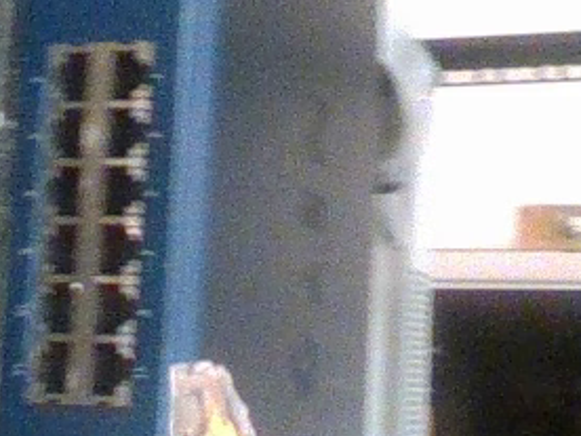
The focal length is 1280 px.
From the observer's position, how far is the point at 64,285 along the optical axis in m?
0.307

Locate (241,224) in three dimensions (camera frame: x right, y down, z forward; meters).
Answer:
(-0.013, 0.002, 0.347)

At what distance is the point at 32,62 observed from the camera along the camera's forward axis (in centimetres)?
31.5

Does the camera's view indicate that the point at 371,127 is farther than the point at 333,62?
Yes

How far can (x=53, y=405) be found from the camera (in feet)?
0.996

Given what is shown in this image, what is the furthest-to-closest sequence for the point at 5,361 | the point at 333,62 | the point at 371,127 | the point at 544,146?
the point at 544,146 → the point at 371,127 → the point at 333,62 → the point at 5,361

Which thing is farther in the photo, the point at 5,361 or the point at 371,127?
the point at 371,127

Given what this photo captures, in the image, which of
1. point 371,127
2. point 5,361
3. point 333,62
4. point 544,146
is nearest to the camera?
point 5,361

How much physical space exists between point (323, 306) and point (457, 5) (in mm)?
1899

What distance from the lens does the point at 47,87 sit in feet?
1.028

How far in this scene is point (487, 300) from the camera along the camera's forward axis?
6.556ft

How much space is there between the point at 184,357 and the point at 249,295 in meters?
0.051

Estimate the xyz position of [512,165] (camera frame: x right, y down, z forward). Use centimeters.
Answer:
(34.5, -8.2, 200.8)

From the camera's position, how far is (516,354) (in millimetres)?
1967

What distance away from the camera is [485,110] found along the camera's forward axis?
2.034m

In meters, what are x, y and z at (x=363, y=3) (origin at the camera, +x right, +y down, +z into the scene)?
(0.027, -0.079, 0.474)

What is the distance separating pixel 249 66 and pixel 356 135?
0.407 feet

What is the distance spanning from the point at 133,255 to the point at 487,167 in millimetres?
1755

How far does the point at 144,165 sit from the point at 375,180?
0.669 ft

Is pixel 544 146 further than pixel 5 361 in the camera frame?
Yes

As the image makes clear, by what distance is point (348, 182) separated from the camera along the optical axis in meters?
0.459

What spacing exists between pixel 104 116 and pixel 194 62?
0.026 meters

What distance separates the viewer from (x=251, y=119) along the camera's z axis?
35.4 cm
